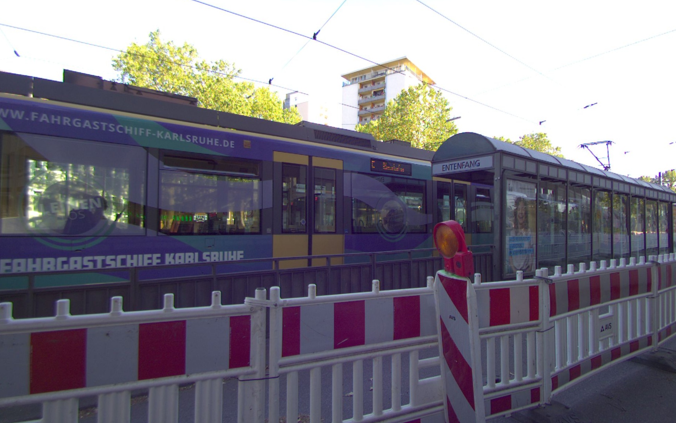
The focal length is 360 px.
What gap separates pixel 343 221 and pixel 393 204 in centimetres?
153

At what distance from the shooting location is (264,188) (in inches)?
258

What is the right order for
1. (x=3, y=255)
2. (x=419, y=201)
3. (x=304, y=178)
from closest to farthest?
(x=3, y=255)
(x=419, y=201)
(x=304, y=178)

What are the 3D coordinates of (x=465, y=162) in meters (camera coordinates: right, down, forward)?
(2.53, -0.93, 7.11)

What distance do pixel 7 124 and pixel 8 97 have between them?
33 cm

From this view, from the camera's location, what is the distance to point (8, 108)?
179 inches

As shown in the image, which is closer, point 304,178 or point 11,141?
point 11,141

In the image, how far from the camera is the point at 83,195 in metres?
5.03

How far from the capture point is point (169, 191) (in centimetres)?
556

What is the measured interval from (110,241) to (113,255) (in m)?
0.20

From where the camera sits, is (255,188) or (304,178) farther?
(304,178)

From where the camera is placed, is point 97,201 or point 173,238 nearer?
point 97,201

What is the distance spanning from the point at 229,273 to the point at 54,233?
2371mm

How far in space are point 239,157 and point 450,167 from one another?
4188mm

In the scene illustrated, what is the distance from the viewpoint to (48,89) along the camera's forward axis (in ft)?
16.3

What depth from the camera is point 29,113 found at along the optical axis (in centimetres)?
469

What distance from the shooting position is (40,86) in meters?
4.95

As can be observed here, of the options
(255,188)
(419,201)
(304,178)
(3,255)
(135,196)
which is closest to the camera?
(3,255)

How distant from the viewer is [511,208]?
6931 mm

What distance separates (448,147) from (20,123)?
6.92 meters

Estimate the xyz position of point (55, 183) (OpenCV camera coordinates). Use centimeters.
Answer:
(-368, -35, 481)

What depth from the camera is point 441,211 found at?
9041 mm

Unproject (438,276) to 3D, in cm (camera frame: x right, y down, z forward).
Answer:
(161, 99, 569)
